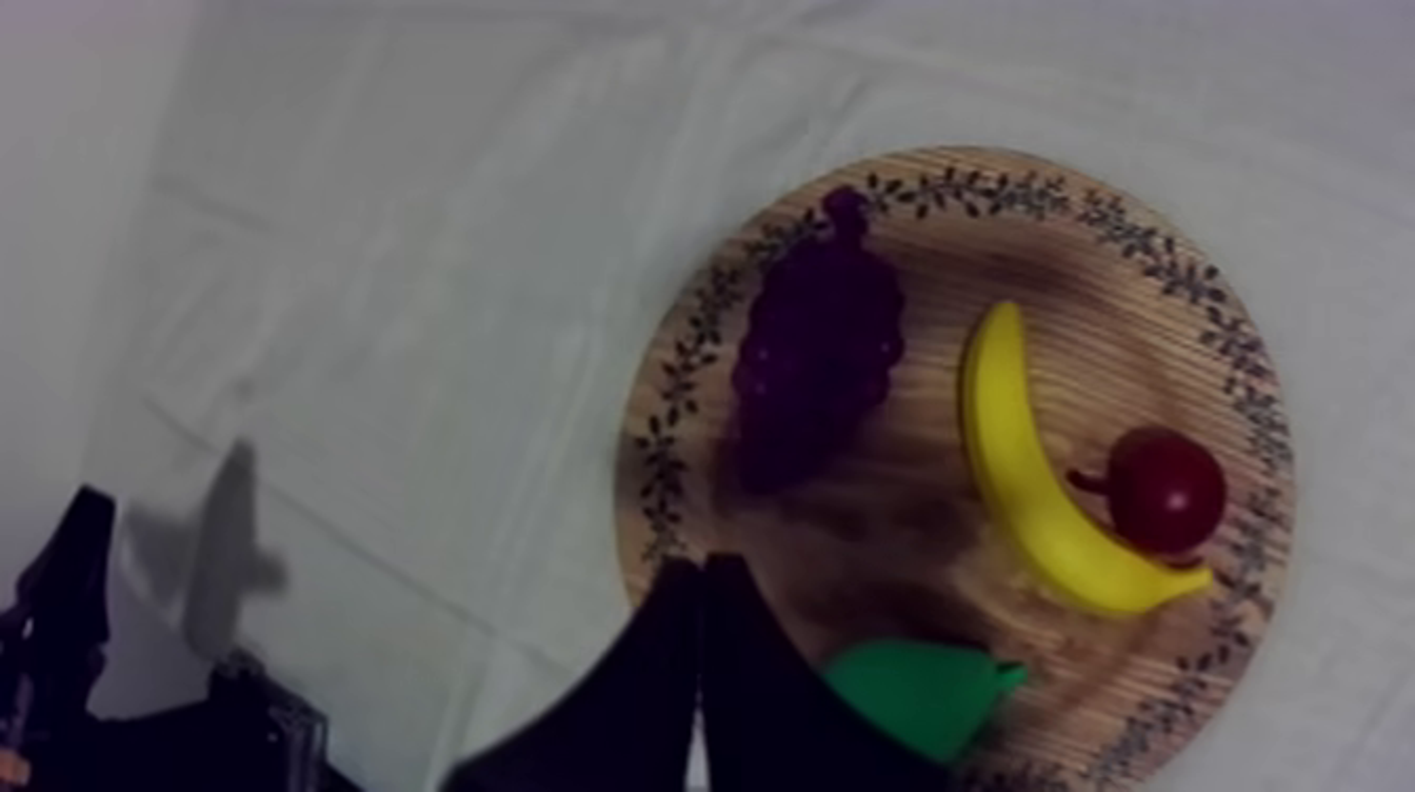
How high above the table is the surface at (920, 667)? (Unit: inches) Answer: 1.7
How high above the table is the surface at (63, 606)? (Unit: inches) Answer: 7.1
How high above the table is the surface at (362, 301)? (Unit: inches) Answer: 0.0
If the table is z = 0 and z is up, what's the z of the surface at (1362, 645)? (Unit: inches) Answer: 0.0
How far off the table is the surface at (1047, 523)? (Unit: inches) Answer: 1.4
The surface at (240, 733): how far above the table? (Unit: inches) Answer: 2.1
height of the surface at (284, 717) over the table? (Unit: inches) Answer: 1.0
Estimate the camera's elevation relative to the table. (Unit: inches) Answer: 14.3
